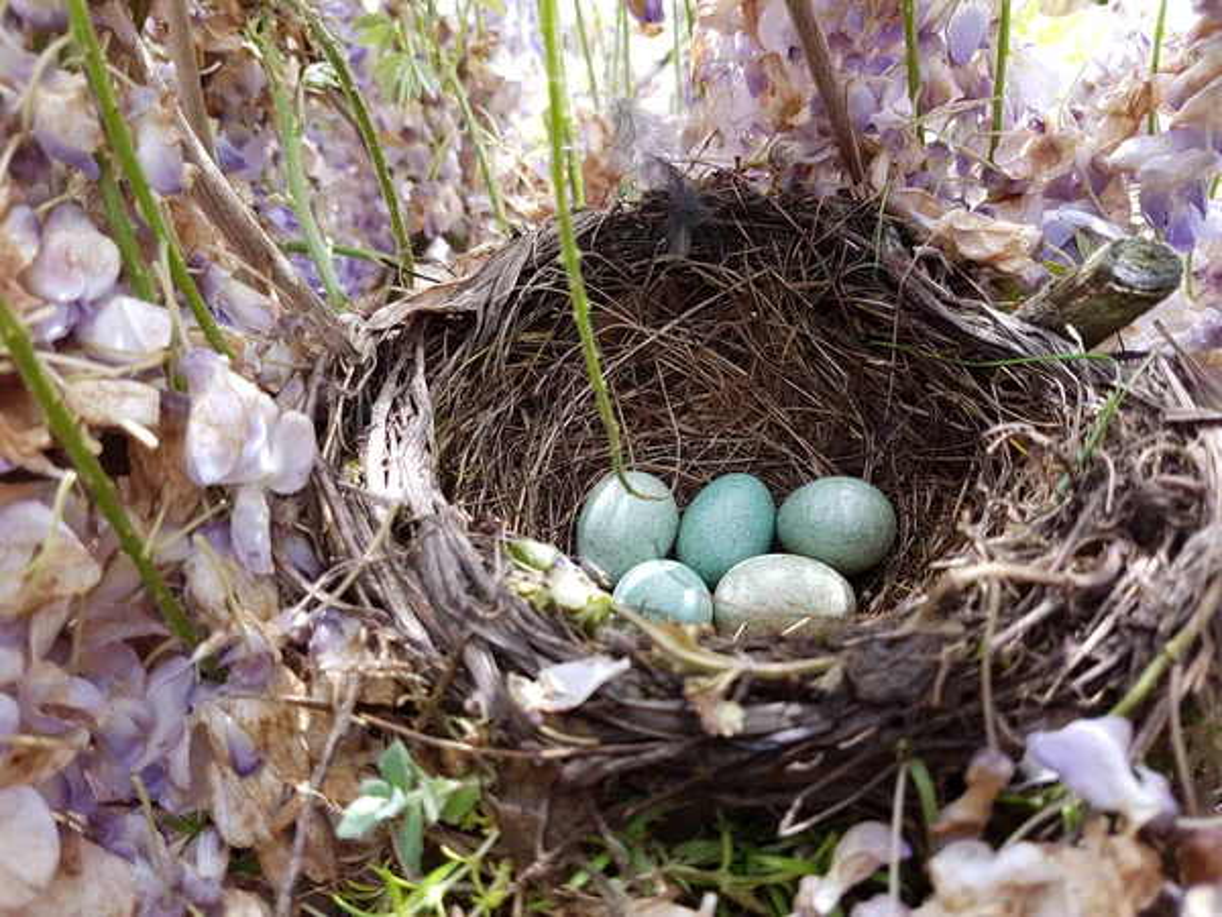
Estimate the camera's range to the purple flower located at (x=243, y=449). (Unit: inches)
9.9 inches
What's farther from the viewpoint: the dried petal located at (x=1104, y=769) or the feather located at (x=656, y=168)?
The feather
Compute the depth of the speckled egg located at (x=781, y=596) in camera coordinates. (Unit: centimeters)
32.3 centimeters
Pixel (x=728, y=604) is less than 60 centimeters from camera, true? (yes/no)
Yes
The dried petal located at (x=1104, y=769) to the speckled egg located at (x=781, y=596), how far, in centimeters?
11.1 centimeters
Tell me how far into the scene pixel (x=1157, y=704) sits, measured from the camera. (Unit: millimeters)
232 millimeters
